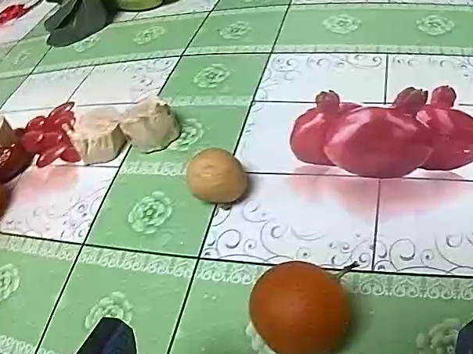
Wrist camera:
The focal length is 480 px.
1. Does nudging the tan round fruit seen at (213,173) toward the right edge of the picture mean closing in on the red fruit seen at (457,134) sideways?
Yes.
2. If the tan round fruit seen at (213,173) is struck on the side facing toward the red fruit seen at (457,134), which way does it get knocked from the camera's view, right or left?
Left.
